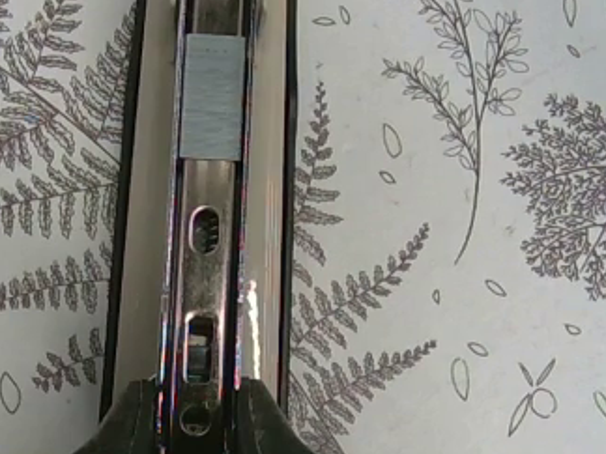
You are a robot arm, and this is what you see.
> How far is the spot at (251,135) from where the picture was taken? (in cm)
16.0 centimetres
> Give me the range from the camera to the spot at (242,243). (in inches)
5.6 inches
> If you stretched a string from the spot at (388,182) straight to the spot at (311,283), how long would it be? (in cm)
3.1 centimetres
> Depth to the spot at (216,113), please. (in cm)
14.3 centimetres
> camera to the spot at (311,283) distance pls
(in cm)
17.6 centimetres
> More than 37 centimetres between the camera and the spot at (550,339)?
no
